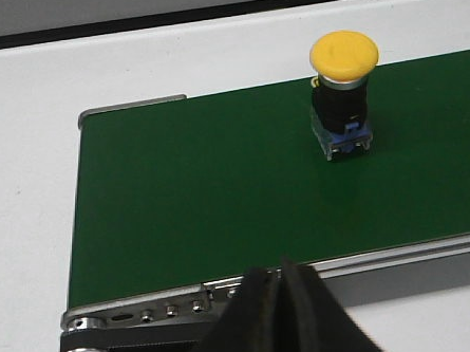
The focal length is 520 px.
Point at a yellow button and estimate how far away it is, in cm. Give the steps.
Location: (344, 56)
Endpoints: (311, 56), (378, 56)
Size in pixels = 378 - 311 = 67 px
True size ~ 3.6 cm
Depth = focal length * true size / size in pixels = 520 * 3.6 / 67 = 27.9 cm
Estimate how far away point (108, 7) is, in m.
0.528
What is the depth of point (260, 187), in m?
0.330
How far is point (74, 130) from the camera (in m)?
0.465
